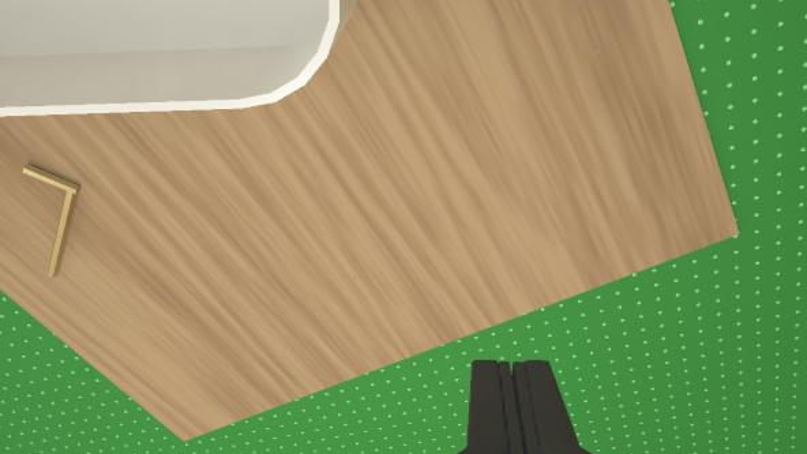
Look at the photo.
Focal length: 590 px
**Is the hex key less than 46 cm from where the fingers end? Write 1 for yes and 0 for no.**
1

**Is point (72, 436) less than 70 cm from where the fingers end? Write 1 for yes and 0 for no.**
1

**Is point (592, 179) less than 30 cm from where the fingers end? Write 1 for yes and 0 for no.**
1

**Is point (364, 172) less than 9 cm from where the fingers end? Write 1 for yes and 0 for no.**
0

